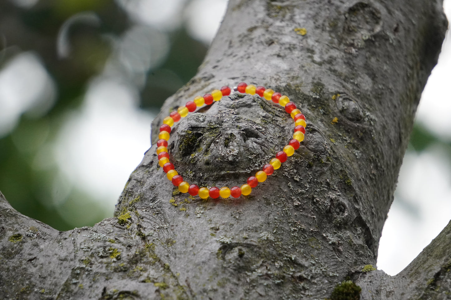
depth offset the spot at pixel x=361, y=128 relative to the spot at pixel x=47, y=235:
4.2 cm.
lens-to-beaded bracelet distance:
20.6 cm.
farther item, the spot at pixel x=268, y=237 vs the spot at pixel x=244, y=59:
The spot at pixel x=244, y=59.
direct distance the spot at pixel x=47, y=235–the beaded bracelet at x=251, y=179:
8.0 cm.
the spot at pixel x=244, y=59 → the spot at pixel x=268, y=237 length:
10.6 cm.
